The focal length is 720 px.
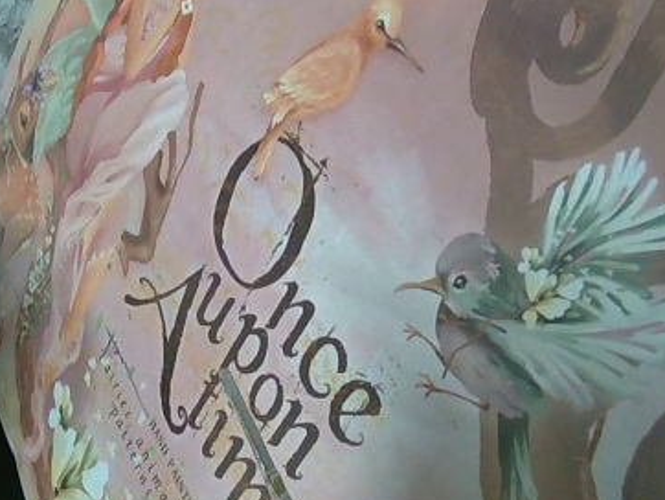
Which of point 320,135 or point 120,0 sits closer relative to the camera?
point 320,135

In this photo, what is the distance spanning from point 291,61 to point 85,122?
0.08 meters

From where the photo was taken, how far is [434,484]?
0.09 m

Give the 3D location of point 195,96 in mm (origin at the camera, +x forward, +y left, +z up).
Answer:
(144, 27, 31)

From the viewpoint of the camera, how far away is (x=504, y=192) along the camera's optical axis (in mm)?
90

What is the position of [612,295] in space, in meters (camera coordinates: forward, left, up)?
(0.078, -0.030, -0.005)

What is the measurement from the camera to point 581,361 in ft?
0.26

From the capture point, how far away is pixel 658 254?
2.97 inches

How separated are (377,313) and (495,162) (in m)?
0.03

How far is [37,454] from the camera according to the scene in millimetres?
176

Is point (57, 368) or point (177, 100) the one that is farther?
point (57, 368)

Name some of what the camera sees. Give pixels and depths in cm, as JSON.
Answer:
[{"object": "key", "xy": [263, 465], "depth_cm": 11.6}, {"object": "lid", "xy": [487, 89], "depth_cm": 9.4}]

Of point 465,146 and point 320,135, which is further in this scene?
point 320,135

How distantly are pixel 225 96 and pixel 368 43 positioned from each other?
37mm

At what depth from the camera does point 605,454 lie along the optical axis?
76 millimetres

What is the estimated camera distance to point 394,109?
0.347ft

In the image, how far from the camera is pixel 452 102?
0.10 metres

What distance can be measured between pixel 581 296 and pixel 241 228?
6.6cm
